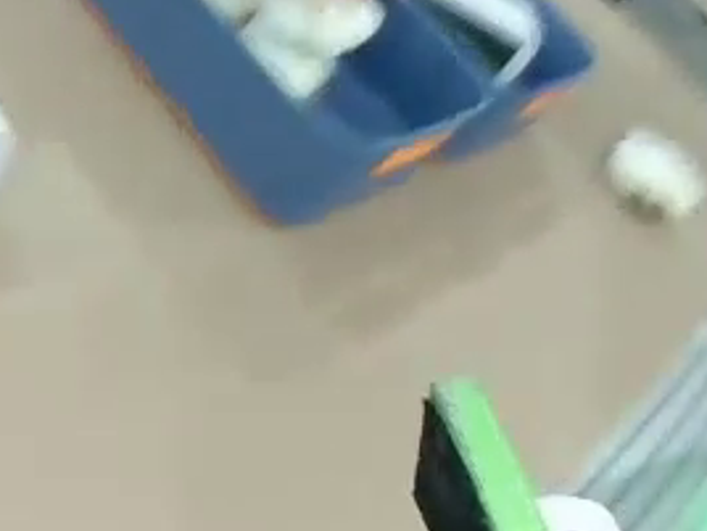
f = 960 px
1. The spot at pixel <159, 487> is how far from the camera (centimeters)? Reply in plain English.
In camera coordinates, the spot at pixel <159, 487> has a depth of 47.2 cm.
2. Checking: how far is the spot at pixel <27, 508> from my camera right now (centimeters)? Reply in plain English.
The spot at pixel <27, 508> lies at roughly 42.8 cm from the camera.
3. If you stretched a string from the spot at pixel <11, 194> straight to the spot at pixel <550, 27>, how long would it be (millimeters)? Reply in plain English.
The Euclidean distance from the spot at pixel <11, 194> to the spot at pixel <550, 27> measures 541 mm.
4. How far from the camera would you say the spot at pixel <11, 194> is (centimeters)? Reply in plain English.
The camera is separated from the spot at pixel <11, 194> by 52.5 cm.
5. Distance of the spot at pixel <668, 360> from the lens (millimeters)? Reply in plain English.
Along the camera's viewing axis, the spot at pixel <668, 360> is 781 mm out.
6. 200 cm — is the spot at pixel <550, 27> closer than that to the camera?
yes
